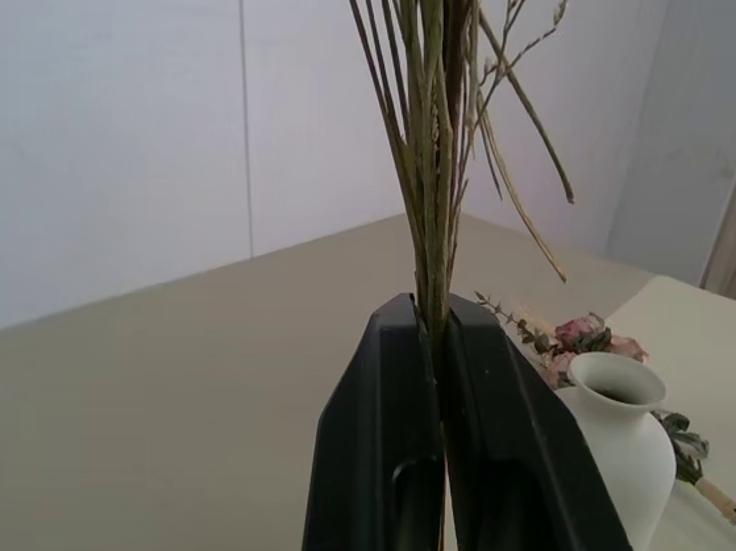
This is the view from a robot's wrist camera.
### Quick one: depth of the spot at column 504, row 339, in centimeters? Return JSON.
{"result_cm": 7.7}

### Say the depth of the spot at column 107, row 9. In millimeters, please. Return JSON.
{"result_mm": 505}

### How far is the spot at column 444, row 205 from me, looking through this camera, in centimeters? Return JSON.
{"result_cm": 7.9}

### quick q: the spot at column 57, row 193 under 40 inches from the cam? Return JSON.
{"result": true}

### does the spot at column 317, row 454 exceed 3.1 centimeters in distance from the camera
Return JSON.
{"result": true}

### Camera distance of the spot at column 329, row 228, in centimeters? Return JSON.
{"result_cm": 82.8}

